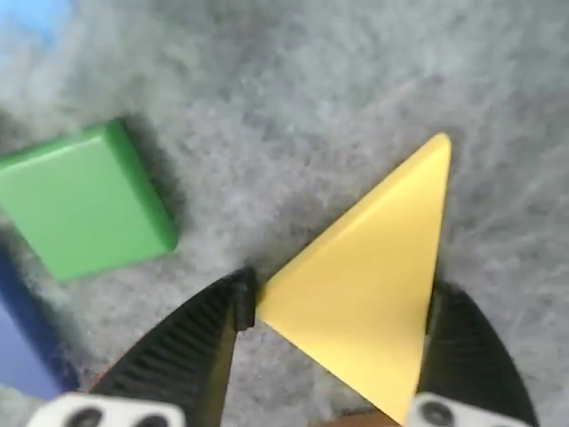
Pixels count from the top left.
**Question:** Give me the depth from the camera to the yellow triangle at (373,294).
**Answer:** 11 cm

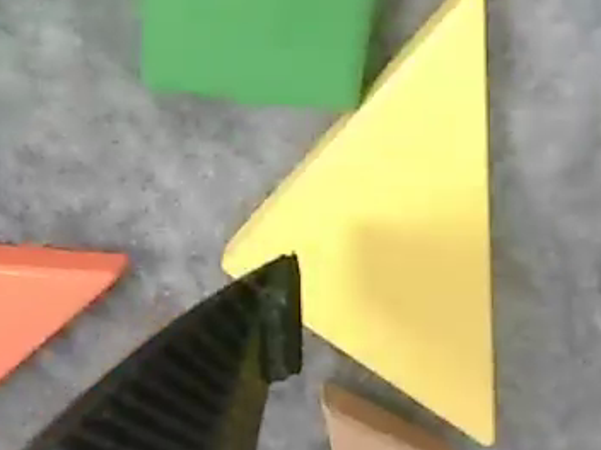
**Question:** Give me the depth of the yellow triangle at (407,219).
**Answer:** 14 cm

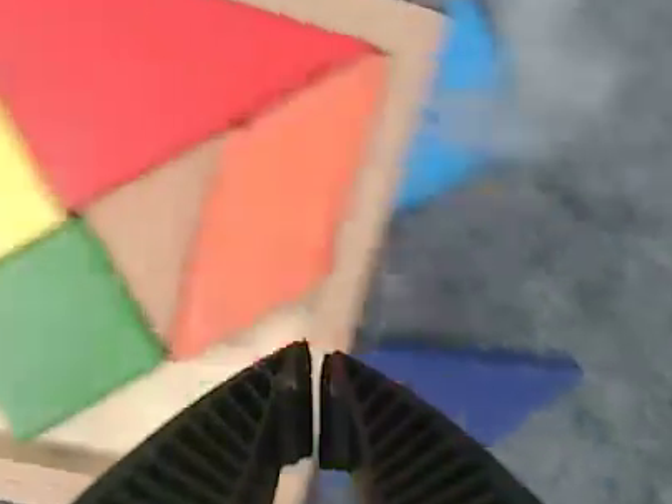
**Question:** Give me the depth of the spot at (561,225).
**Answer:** 17 cm

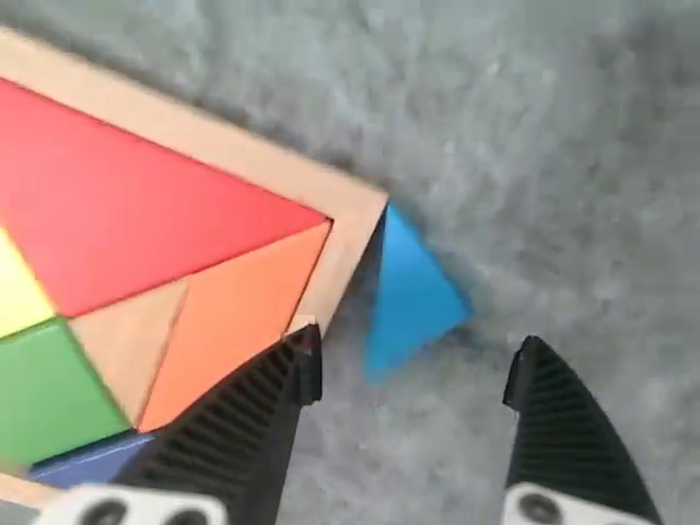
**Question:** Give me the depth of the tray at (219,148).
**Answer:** 12 cm

